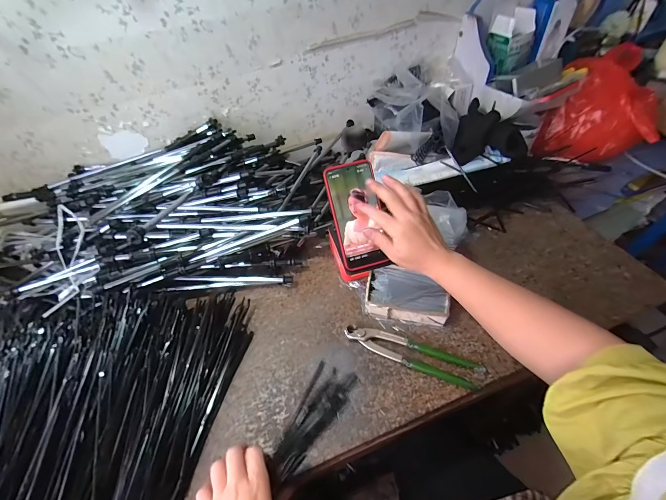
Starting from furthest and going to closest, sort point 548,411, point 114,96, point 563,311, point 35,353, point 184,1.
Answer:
point 114,96 → point 184,1 → point 35,353 → point 563,311 → point 548,411

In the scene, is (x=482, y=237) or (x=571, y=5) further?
(x=571, y=5)

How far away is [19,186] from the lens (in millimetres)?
639

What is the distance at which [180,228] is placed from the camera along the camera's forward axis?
527mm

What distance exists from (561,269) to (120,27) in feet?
2.861

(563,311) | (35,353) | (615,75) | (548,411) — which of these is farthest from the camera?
(615,75)

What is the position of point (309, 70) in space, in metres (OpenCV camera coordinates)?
(-0.052, -0.404, 0.682)

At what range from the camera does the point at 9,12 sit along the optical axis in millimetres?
469

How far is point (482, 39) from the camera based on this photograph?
695mm

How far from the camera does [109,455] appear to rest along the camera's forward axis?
35.4cm

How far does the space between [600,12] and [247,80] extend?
953 millimetres

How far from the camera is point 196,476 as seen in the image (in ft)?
1.236

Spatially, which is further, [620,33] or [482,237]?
[620,33]

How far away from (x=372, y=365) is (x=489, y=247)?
31.9 cm

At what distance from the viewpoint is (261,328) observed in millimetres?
503

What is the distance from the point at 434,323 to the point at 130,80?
70.9 centimetres

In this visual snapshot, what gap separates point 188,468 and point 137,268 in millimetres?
311

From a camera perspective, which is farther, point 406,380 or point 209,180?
point 209,180

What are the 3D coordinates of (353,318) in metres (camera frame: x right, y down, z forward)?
(0.034, 0.114, 0.502)

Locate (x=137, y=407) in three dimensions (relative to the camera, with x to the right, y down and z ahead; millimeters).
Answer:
(-248, 199, 382)

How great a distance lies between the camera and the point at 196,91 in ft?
2.075

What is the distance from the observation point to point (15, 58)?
50.8cm

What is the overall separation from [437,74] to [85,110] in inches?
31.80
